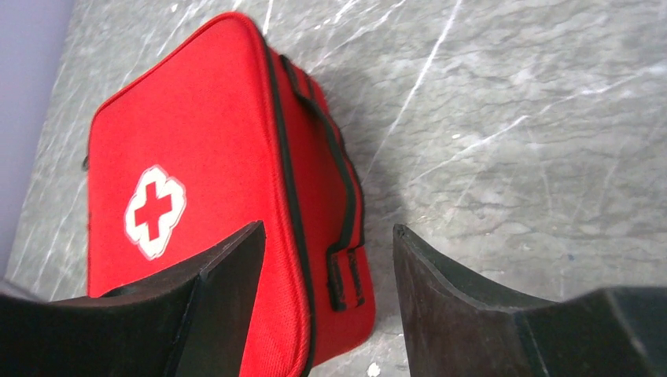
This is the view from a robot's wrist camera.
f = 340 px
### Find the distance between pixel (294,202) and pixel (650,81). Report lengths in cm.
22.0 cm.

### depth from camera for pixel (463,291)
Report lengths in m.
0.074 m.

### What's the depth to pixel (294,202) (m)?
0.189 m.

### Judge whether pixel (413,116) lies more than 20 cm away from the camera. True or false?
True.

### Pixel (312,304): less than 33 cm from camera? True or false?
True.

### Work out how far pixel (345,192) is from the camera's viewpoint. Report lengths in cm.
24.9 cm.

